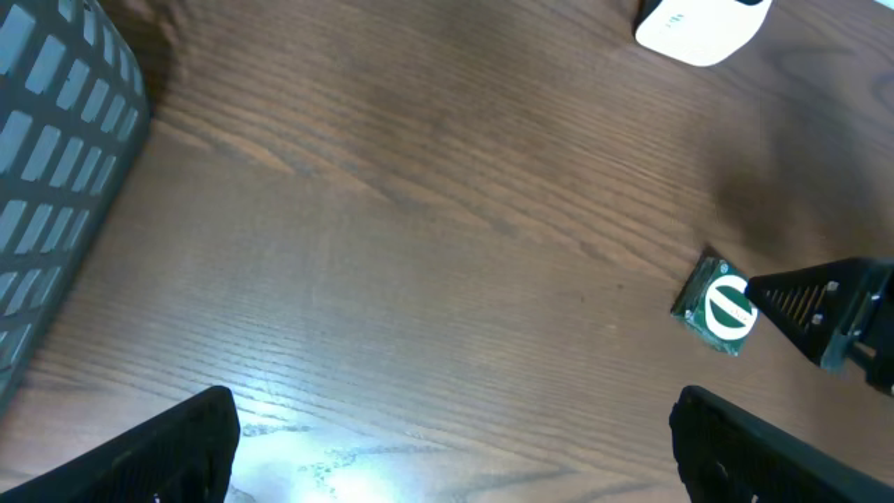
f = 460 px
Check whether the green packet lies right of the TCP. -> yes
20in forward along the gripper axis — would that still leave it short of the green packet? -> no
